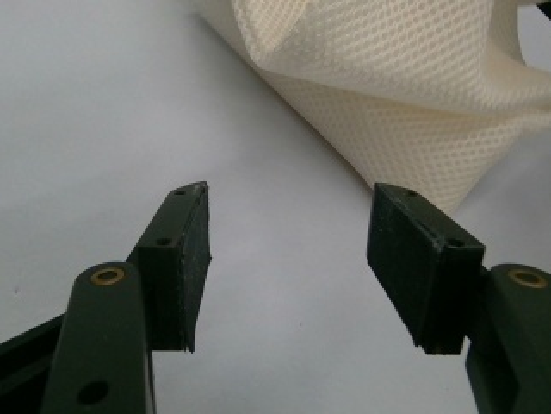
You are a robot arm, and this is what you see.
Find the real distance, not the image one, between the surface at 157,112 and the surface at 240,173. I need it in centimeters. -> My estimate is 5.3 centimeters.
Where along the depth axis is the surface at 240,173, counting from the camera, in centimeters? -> Its depth is about 19.4 centimeters.
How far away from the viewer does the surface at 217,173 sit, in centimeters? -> Around 18.8 centimeters.
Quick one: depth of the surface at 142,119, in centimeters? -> Estimated at 18.5 centimeters.
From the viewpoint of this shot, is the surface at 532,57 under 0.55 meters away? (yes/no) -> Yes
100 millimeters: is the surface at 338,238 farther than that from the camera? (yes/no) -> Yes
